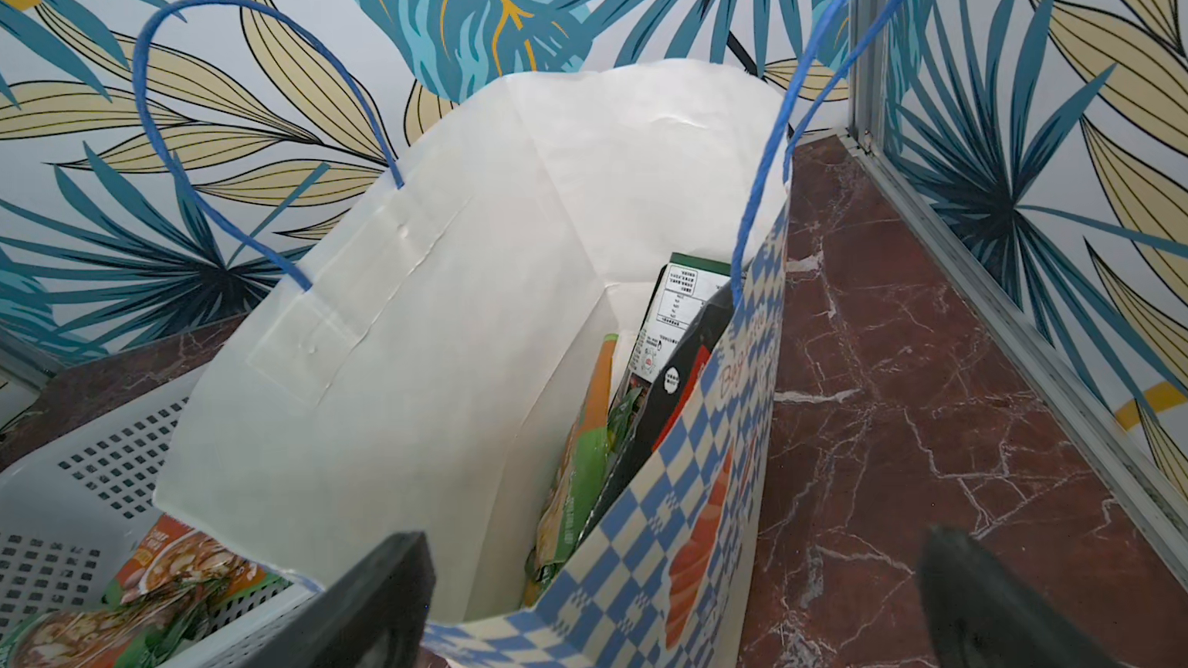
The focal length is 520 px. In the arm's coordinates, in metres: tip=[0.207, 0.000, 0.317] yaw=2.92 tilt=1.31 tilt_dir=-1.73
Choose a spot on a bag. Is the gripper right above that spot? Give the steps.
Bag: at (377, 414)
Where the gripper would land: below the picture
Offset right in the picture ≈ -0.192 m
Offset up in the picture ≈ 0.121 m
Picture right, in the arm's axes = (cos(yaw), sin(yaw)) = (cos(2.92), sin(2.92)) = (-0.976, 0.220)
Picture up, in the arm's axes = (-sin(yaw), cos(yaw)) = (-0.220, -0.976)
Move = offset right * picture right + offset up * picture up = -0.192 * (-0.976, 0.220) + 0.121 * (-0.220, -0.976) = (0.161, -0.160) m
Goal = tip + move = (0.207, 0.000) + (0.161, -0.160) = (0.368, -0.160) m
Distance to move = sqrt(0.161^2 + (-0.160)^2) = 0.227 m
Lined up (within 0.02 m)? 0.227 >= 0.02, so no
